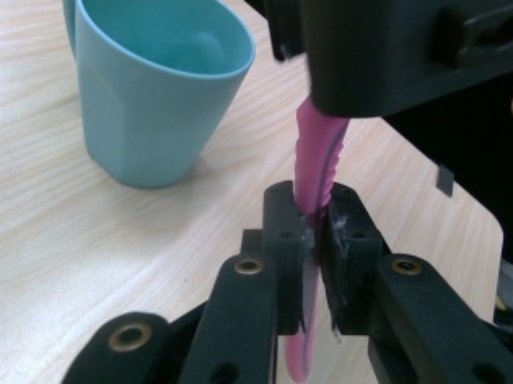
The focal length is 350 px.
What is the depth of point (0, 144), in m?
0.206
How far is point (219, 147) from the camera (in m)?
0.280
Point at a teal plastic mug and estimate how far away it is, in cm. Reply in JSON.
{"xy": [162, 44], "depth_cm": 22.3}
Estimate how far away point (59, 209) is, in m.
0.199
